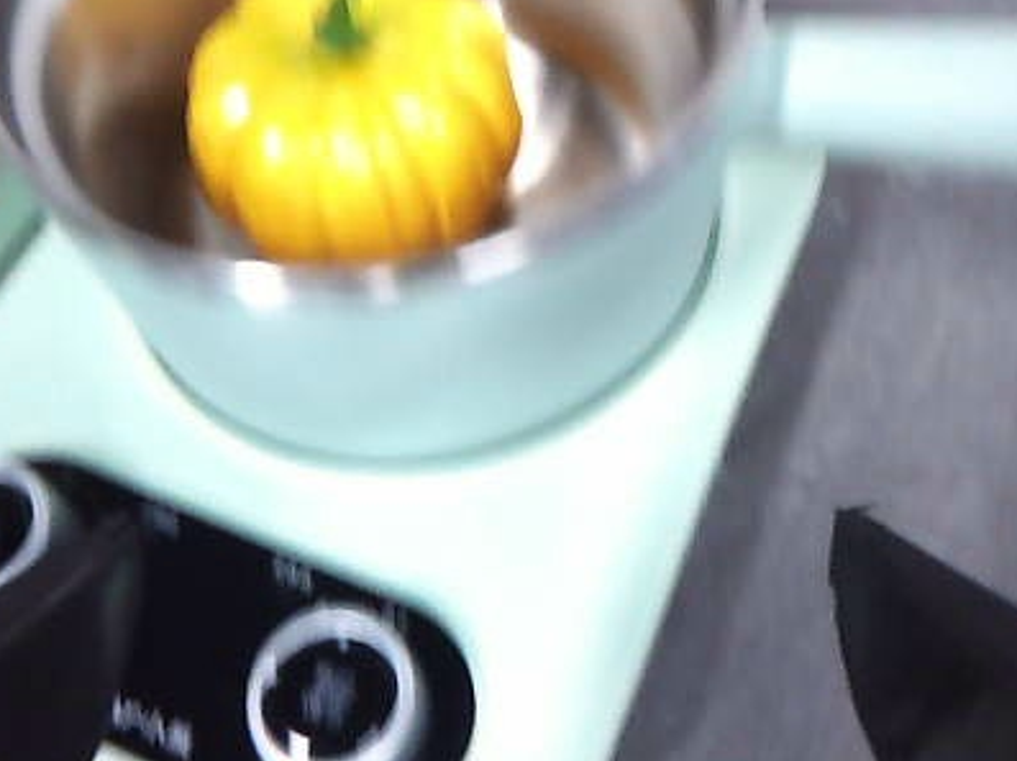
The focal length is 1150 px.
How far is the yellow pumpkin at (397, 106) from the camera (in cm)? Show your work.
Real size ≈ 7.4 cm
Edge pixels: (188, 106), (516, 106)
Size in pixels = 516 - 188 = 328 px
Depth = focal length · real size / size in pixels = 1150 · 7.4 / 328 = 25.9 cm
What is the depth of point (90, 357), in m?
0.28
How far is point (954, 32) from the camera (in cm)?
23.6
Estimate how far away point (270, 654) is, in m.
0.22
